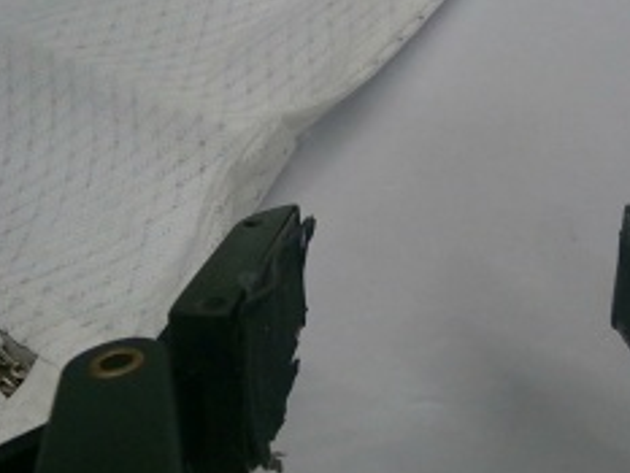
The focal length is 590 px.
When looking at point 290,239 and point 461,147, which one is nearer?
point 290,239

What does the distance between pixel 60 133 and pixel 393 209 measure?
0.328 ft

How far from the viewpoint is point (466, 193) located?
0.514 feet

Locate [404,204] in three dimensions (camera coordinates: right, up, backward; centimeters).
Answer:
(2.4, 0.9, -15.8)

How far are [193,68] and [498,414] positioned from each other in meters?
0.138

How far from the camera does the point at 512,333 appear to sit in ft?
0.444

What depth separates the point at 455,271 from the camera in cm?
14.6

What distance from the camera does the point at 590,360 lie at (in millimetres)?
129

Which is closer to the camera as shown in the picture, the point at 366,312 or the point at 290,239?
the point at 290,239

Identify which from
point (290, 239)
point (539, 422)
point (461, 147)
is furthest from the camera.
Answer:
point (461, 147)

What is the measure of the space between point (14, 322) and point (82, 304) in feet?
0.049

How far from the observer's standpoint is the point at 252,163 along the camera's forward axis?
0.551ft

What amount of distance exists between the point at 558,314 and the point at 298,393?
6.4cm

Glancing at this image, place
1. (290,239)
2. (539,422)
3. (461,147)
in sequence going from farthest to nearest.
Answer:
(461,147) > (539,422) > (290,239)

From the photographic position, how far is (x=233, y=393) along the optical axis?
74 mm

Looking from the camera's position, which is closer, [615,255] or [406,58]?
[615,255]

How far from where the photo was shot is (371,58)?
0.185m

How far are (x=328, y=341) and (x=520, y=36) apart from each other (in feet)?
0.394

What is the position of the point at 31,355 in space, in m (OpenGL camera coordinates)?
(-0.063, -0.027, -0.146)

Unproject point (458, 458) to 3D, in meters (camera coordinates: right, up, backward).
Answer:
(0.031, -0.048, -0.124)

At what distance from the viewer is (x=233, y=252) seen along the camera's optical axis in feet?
0.282

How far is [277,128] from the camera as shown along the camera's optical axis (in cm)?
17.3

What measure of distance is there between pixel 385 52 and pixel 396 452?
0.397 feet
